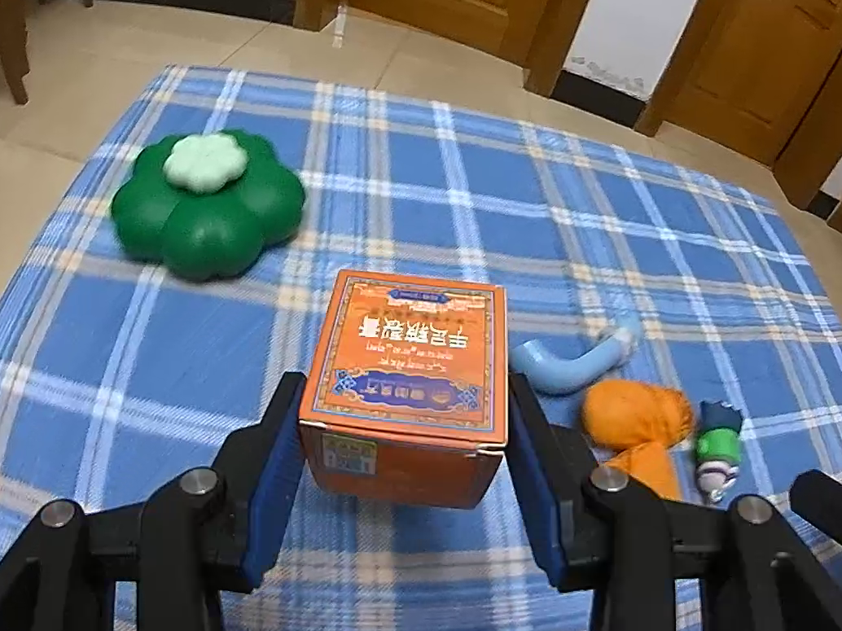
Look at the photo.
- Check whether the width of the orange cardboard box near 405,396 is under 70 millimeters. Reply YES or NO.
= YES
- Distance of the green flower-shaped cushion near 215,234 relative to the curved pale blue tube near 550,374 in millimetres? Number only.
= 153
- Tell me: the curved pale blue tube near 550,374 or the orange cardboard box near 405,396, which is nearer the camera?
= orange cardboard box
